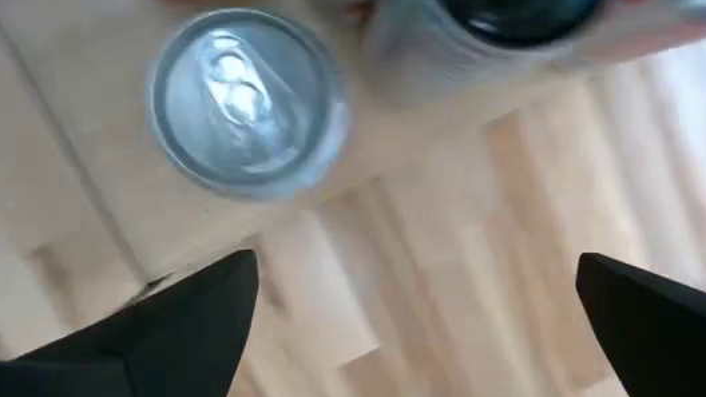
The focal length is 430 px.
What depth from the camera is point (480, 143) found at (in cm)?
30.7

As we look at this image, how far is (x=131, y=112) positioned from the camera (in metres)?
0.246

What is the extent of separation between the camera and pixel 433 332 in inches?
12.66

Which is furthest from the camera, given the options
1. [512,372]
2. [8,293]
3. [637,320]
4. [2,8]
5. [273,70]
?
[512,372]

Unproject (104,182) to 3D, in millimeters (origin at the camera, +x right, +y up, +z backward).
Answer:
(-136, 9, -249)

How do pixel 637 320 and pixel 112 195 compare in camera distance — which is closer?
pixel 637 320

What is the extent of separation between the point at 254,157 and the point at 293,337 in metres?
0.210

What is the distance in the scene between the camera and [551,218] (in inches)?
12.53

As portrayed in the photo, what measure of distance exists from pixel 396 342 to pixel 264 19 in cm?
25.4

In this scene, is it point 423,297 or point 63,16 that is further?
point 423,297

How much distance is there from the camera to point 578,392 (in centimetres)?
33.7

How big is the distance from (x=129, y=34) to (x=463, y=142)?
216 mm

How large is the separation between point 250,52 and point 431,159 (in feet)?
0.637

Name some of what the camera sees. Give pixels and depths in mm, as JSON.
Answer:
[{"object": "placed can", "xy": [248, 104], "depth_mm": 134}]

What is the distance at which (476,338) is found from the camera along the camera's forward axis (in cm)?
32.5

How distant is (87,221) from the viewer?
29.5cm

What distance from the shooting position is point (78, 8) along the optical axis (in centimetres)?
23.8

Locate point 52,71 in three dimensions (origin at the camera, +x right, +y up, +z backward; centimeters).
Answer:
(-15.8, 6.7, -24.1)
